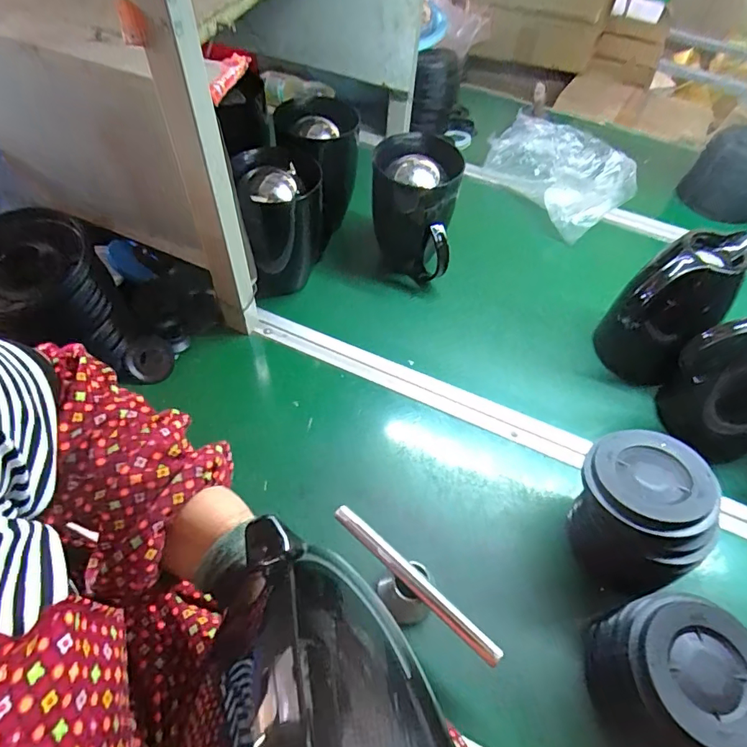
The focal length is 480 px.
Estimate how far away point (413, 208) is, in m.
0.689
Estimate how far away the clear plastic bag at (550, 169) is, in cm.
90.0
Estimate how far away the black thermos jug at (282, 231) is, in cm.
70.6
